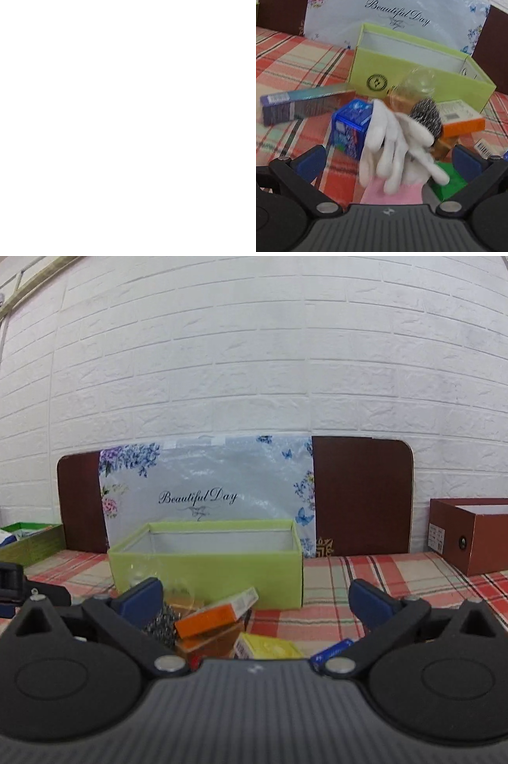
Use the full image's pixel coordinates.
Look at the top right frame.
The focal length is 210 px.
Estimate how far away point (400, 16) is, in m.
0.51
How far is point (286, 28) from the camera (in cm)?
51.5
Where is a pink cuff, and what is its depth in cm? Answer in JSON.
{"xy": [394, 197], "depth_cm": 19.4}
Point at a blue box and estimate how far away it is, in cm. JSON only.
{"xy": [351, 127], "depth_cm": 22.4}
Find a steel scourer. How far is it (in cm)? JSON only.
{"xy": [427, 116], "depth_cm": 26.3}
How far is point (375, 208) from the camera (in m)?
0.06
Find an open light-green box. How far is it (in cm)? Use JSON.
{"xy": [455, 85], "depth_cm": 36.0}
